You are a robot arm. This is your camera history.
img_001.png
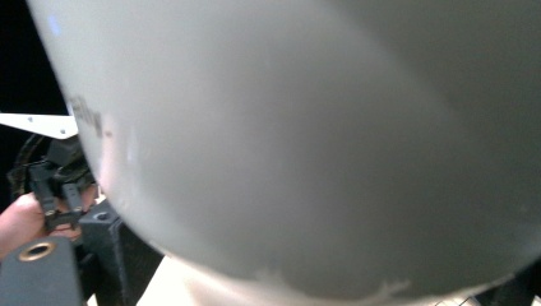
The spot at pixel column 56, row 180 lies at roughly 297 mm from the camera.
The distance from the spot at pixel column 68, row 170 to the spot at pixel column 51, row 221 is 63 mm.
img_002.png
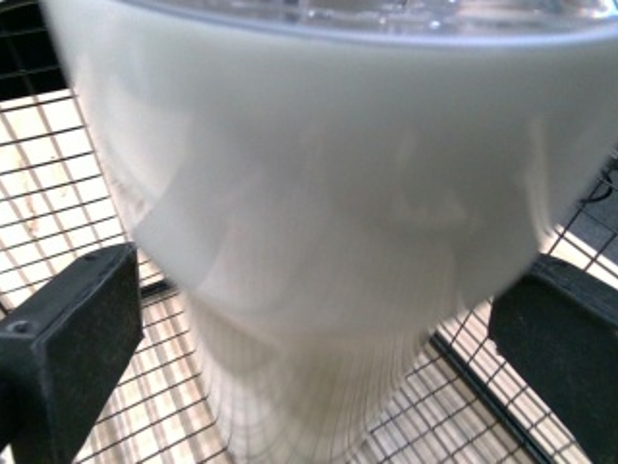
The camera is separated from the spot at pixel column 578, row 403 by 73 mm.
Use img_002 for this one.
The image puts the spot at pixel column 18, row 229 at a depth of 271 mm.
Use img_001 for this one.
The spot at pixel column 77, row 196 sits 293 mm from the camera.
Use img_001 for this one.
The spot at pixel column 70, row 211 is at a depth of 284 mm.
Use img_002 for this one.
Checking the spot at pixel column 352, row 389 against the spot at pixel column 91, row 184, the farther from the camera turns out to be the spot at pixel column 91, row 184.
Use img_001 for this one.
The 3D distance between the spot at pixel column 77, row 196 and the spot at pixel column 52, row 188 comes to 31 mm.
